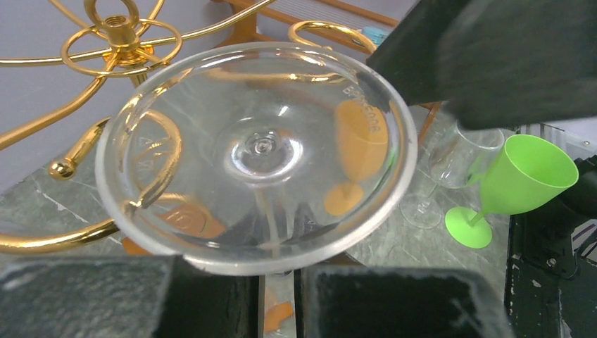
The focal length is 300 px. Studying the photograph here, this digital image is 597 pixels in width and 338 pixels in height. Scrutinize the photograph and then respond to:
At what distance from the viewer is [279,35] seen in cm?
74.5

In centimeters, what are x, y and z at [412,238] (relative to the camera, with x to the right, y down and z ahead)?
(17.5, 10.2, 46.1)

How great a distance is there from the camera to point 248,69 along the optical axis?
84 mm

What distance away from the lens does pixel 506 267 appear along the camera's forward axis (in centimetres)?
44.5

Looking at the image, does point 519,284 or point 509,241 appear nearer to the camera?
point 519,284

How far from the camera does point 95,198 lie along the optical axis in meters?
0.453

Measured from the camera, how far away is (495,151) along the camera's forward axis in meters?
0.357

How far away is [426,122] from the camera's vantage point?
57.8 centimetres

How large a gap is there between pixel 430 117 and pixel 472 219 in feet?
0.673

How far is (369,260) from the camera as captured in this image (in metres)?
0.431

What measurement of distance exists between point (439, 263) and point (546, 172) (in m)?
0.182

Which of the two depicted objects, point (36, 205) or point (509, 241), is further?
point (509, 241)

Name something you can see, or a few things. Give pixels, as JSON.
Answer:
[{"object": "copper-gold wine glass rack", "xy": [120, 32]}]

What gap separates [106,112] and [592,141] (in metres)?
0.983

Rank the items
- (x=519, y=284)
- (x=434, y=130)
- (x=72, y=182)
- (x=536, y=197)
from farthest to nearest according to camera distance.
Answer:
(x=434, y=130), (x=72, y=182), (x=519, y=284), (x=536, y=197)

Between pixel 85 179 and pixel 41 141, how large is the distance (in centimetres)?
9.1

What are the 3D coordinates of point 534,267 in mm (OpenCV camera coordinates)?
(352, 144, 446)

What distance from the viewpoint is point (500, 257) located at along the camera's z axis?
1.490ft
